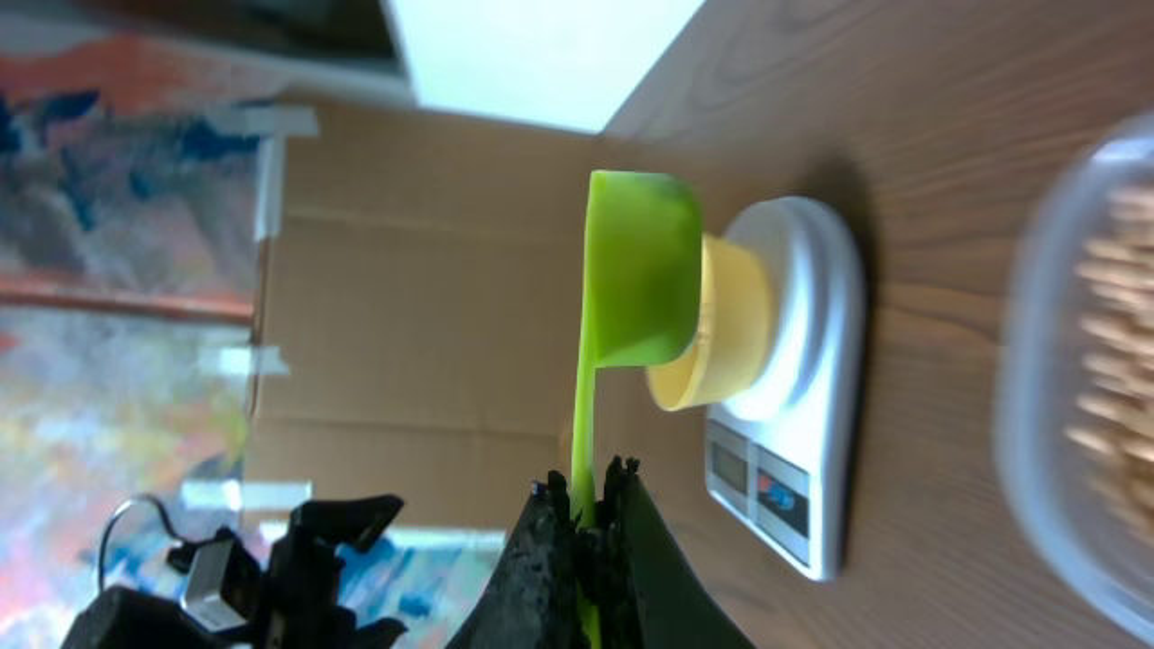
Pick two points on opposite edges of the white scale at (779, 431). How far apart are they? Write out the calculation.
Physical size ≈ 21.6 cm
Edge pixels: (768, 544), (803, 199)
Size in the image = √((803 - 768)² + (544 - 199)²) = 347 px
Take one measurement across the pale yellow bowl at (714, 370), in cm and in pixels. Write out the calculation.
Physical size ≈ 10.0 cm
Edge pixels: (688, 405), (754, 256)
Size in the image = √((754 - 688)² + (405 - 256)²) = 163 px
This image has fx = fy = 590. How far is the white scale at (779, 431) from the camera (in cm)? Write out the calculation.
Depth = focal length × physical size / size in the image = 590 × 21.6 / 347 = 36.7 cm
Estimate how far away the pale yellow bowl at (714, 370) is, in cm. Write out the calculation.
Depth = focal length × physical size / size in the image = 590 × 10.0 / 163 = 36.2 cm
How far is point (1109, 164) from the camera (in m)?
0.134
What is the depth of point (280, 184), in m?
1.074
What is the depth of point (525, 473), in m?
1.167
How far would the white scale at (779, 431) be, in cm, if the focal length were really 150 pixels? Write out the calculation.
Depth = focal length × physical size / size in the image = 150 × 21.6 / 347 = 9.3 cm
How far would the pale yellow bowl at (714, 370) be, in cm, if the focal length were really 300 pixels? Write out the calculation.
Depth = focal length × physical size / size in the image = 300 × 10.0 / 163 = 18.4 cm
